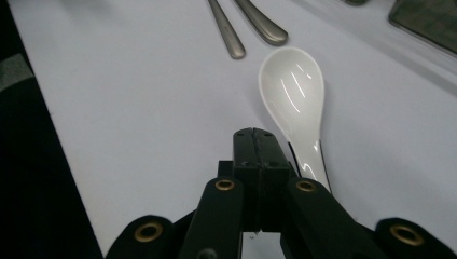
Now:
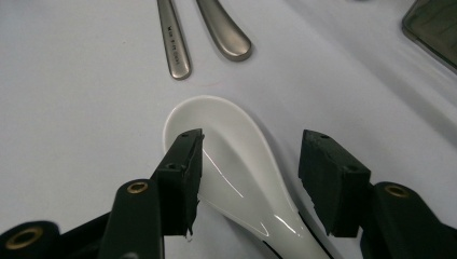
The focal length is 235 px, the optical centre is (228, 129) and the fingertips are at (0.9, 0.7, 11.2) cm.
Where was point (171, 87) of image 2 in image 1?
[233, 65]
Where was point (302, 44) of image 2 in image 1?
[322, 33]
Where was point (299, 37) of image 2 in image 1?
[319, 29]
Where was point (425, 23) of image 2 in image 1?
[404, 15]
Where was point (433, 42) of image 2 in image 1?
[412, 26]
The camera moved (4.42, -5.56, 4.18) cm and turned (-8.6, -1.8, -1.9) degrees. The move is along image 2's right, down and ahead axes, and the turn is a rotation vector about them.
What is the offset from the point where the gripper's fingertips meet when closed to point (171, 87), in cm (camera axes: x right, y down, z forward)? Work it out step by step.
Same point in image 1: (233, 65)
Lens distortion: small
With the camera's turn undone = (233, 65) rotated by (8.6, 1.8, 1.9) degrees = (244, 25)
Shift in x = 244 - 171 = 73 px
Pixels from centre = 244 - 228 = 16 px
Depth = (focal length * move right - pixels from centre * move ahead) / shift = (235 * 4.42 - 16 * 4.18) / 73 = (1038.7 - 66.88) / 73 = 971.82 / 73 = 13.3 cm
Right of the camera = (x - centre x) * depth / focal length = (171 - 228) * 13.3 / 235 = -3.2 cm
Down from the camera = (y - centre y) * depth / focal length = (87 - 129) * 13.3 / 235 = -2.4 cm
Offset = (right, down, depth) - fingertips = (-3.2, -2.4, 13.3) - (0.9, 0.7, 11.2) = (-4.1, -3.1, 2.1) cm
Between the fingers? no
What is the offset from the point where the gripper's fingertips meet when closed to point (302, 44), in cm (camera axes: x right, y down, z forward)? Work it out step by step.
Same point in image 1: (322, 33)
Lens distortion: small
With the camera's turn undone = (322, 33) rotated by (8.6, 1.8, 1.9) degrees = (342, -9)
Shift in y = -9 - 44 = -53 px
Pixels from centre = -9 - 129 = -138 px
Depth = (focal length * move down - pixels from centre * move ahead) / shift = (235 * (-5.56) - (-138) * 4.18) / (-53) = (-1306.6 - (-576.84)) / (-53) = -729.76 / (-53) = 13.8 cm
Right of the camera = (x - centre x) * depth / focal length = (302 - 228) * 13.8 / 235 = 4.3 cm
Down from the camera = (y - centre y) * depth / focal length = (44 - 129) * 13.8 / 235 = -5.0 cm
Offset = (right, down, depth) - fingertips = (4.3, -5.0, 13.8) - (0.9, 0.7, 11.2) = (3.4, -5.7, 2.6) cm
Between the fingers? no
